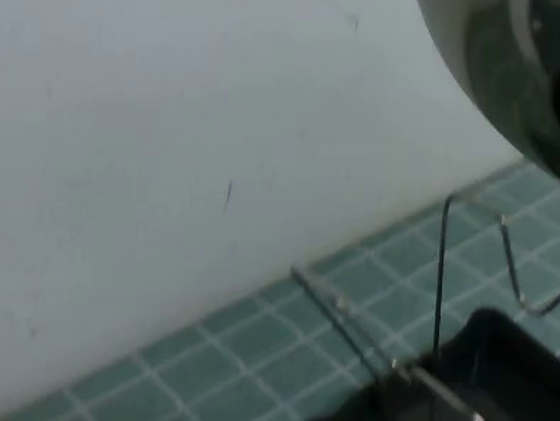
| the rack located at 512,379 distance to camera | 58.3 cm |
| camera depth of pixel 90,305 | 57.9 cm |
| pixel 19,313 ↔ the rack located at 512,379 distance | 32.6 cm |
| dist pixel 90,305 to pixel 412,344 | 22.6 cm |
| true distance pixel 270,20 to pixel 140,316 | 22.5 cm |
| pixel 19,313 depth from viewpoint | 55.0 cm |
